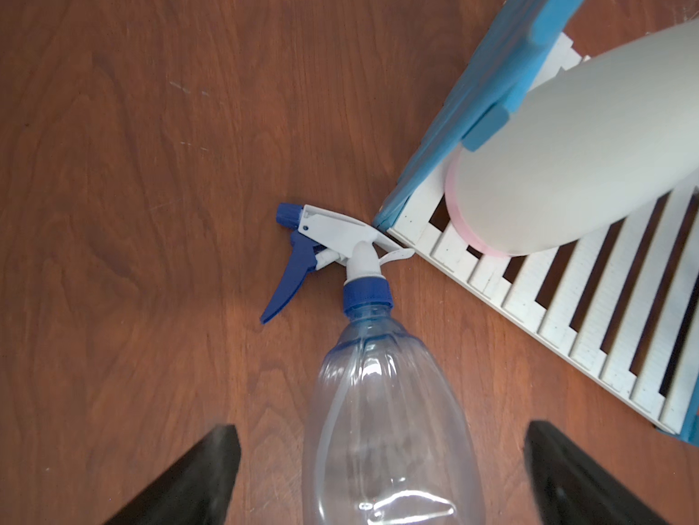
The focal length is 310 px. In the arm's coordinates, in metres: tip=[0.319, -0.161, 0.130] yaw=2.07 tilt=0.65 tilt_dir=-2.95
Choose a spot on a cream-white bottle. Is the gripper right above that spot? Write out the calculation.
Cream-white bottle: at (633, 118)
Spot straight below the gripper: (356, 383)
Error right in the image ≈ 0.087 m
Error up in the image ≈ 0.098 m
Image right, in the arm's axes = (cos(yaw), sin(yaw)) = (cos(2.07), sin(2.07)) = (-0.479, 0.878)
Image up, in the arm's axes = (-sin(yaw), cos(yaw)) = (-0.878, -0.479)
Move = error right · image right + error up · image up = 0.087 · (-0.479, 0.878) + 0.098 · (-0.878, -0.479) = (-0.128, 0.029) m
Target = tip + move = (0.319, -0.161) + (-0.128, 0.029) = (0.191, -0.132) m
Length of the move = √((-0.128)² + 0.029²) = 0.131 m
Lined up (within 0.02 m)? 0.131 ≥ 0.02, so no
